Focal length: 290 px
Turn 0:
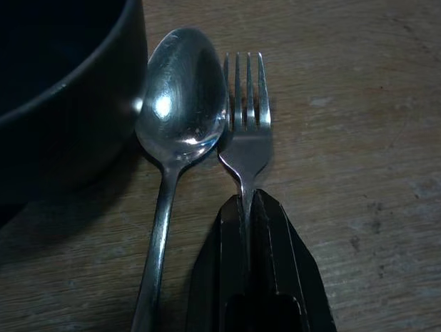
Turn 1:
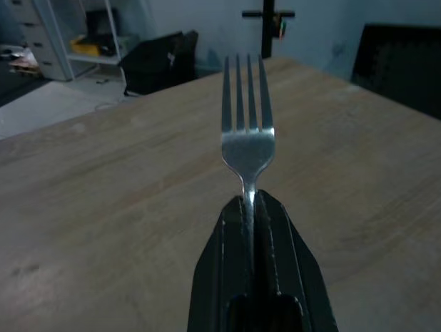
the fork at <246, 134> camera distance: 12.7cm
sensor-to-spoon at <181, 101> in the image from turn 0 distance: 11.5cm
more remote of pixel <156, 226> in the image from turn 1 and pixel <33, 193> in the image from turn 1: Pixel <33, 193> in the image from turn 1
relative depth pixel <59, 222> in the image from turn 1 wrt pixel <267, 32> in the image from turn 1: -100.8cm
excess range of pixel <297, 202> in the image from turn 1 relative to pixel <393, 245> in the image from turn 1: 4.6cm
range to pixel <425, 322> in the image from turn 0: 9.2cm
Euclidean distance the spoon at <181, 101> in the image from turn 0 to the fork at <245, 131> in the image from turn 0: 2.8cm
